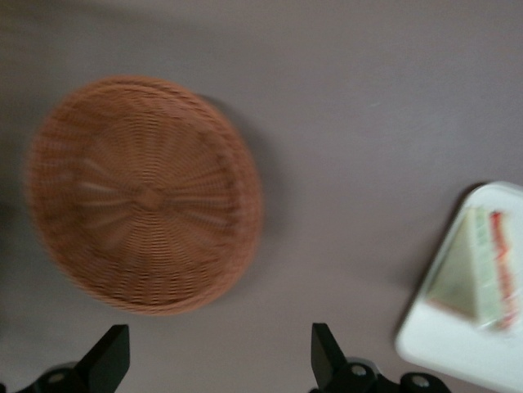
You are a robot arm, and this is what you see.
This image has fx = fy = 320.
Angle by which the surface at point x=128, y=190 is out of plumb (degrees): 89
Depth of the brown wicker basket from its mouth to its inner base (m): 0.047
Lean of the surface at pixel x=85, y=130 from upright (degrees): 28
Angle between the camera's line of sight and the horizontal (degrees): 77
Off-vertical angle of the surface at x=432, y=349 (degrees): 88
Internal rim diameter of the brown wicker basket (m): 0.274
